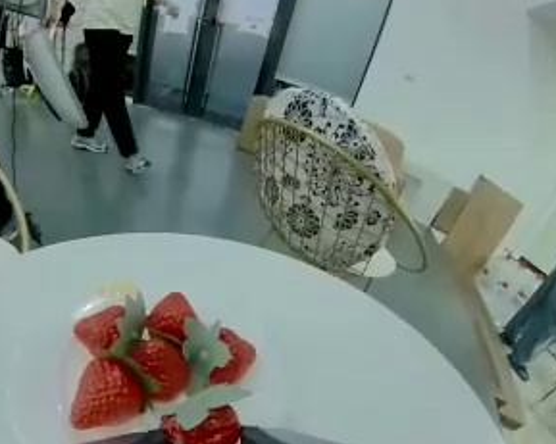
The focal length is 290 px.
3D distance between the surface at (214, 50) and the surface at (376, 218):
3.43 m
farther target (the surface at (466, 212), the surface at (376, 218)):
the surface at (466, 212)
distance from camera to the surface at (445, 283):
2.49 m
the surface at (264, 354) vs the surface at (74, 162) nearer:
the surface at (264, 354)
